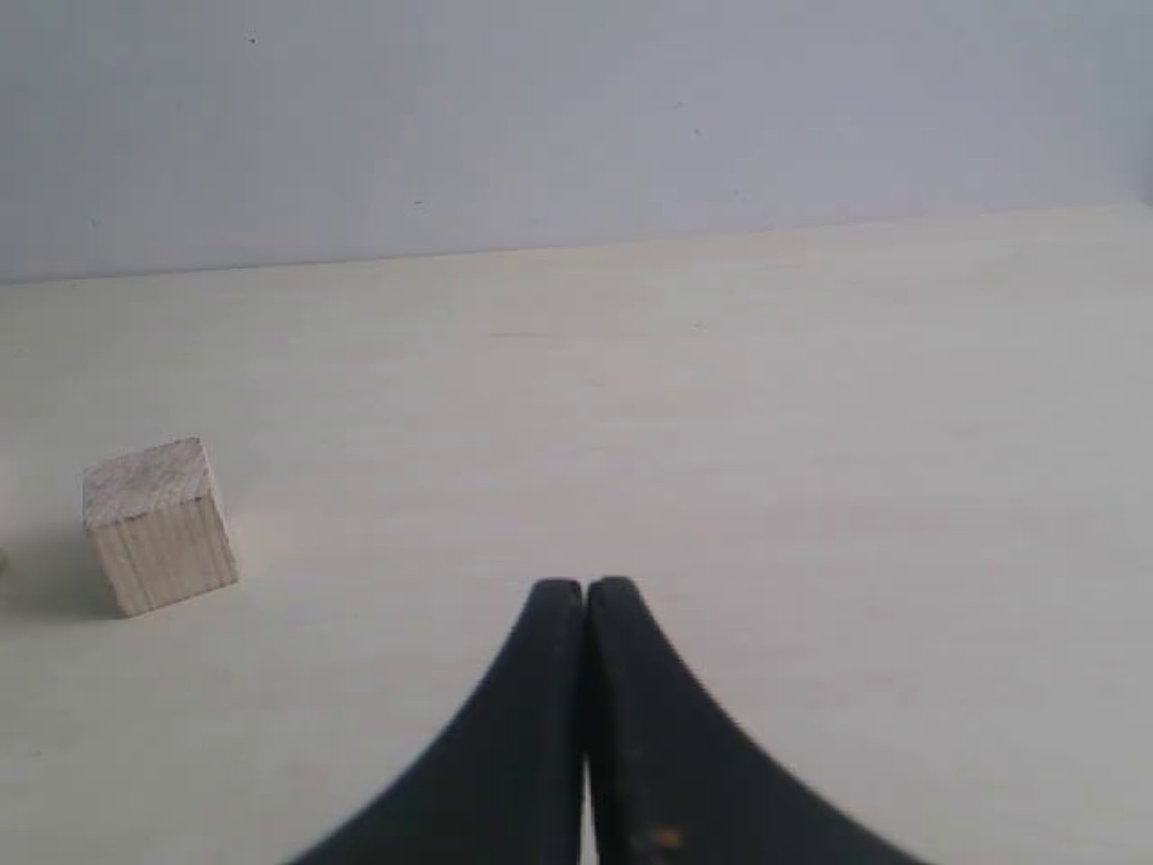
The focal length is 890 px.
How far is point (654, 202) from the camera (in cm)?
68.6
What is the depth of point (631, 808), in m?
0.07
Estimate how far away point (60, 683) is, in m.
0.36
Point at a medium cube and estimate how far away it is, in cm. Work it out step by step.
Position in the image: (161, 523)
Opposite edges: (133, 452), (179, 600)
Apparent span = √((179 - 133)² + (600 - 452)²) = 155 px
Real span ≈ 6.9 cm
Depth = focal length × real span / apparent span = 890 × 6.9 / 155 = 39.6 cm
